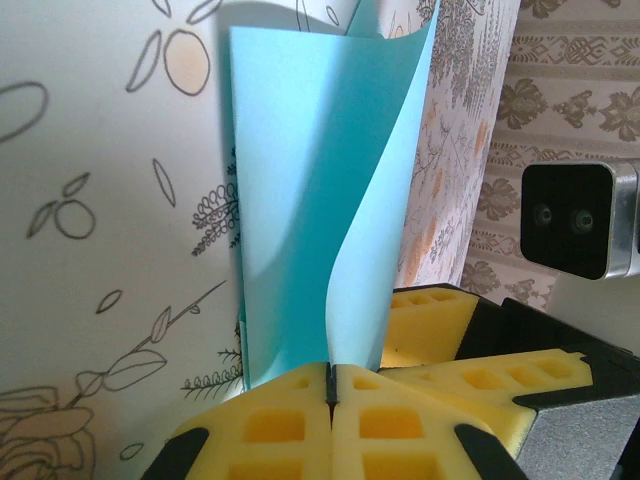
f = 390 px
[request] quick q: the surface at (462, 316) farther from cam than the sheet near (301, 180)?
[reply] Yes.
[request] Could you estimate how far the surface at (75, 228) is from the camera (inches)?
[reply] ~2.0 in.
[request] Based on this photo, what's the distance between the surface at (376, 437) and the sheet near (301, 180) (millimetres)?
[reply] ~55 mm.
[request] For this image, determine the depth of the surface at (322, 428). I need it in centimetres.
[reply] ~6.2 cm.
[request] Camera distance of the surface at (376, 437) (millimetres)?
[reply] ~71 mm.
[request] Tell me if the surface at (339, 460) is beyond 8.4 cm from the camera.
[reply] No.
